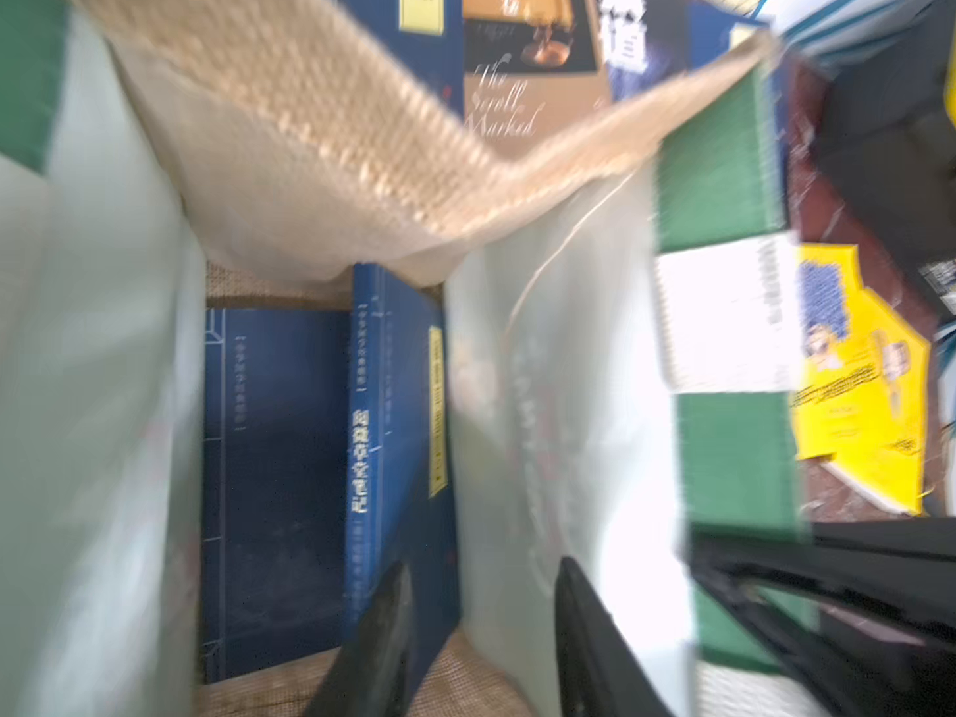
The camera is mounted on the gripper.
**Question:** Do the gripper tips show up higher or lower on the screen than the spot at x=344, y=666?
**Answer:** higher

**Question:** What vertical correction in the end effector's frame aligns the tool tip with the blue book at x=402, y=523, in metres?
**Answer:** down by 0.068

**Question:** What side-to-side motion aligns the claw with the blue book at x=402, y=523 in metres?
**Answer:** left by 0.034

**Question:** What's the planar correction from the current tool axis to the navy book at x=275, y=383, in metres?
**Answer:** left by 0.120 and down by 0.055

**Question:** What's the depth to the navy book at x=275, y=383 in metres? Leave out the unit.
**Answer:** 0.255

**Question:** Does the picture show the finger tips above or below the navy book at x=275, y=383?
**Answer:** below

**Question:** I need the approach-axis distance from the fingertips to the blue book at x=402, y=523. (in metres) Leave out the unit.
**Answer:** 0.071

